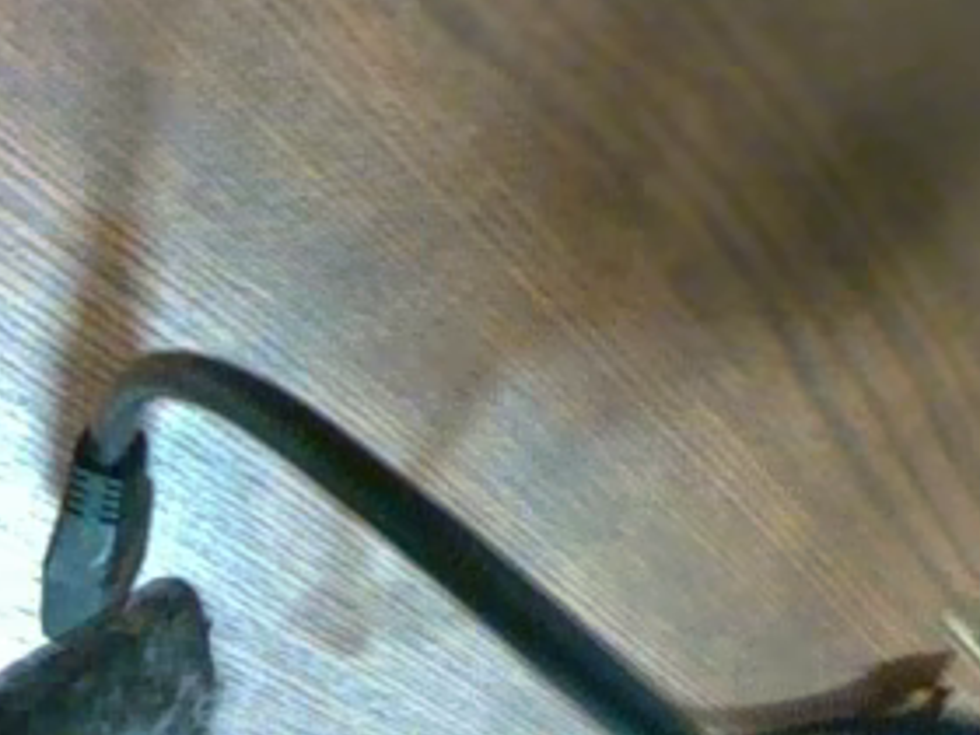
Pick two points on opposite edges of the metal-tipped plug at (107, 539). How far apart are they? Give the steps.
True size ≈ 1.4 cm
Opposite edges: (56, 526), (145, 549)
Apparent size = √((145 − 56)² + (549 − 526)²) = 92 px
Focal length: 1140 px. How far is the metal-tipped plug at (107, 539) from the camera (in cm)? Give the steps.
Depth = focal length × true size / apparent size = 1140 × 1.4 / 92 = 17.3 cm
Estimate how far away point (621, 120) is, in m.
0.191
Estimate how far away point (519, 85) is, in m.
0.180
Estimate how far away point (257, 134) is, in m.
0.167
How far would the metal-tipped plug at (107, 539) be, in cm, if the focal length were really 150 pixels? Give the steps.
Depth = focal length × true size / apparent size = 150 × 1.4 / 92 = 2.3 cm
